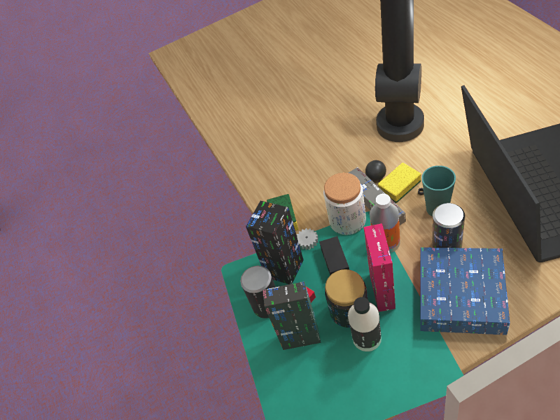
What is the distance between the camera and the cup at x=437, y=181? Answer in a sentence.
The range from the camera to the cup at x=437, y=181 is 1.36 m.
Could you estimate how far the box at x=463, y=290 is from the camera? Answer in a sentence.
The image puts the box at x=463, y=290 at a depth of 1.19 m.
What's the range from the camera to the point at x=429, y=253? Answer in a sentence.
The point at x=429, y=253 sits 1.26 m from the camera.
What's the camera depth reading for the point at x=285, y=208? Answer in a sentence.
From the look of it, the point at x=285, y=208 is 1.21 m from the camera.
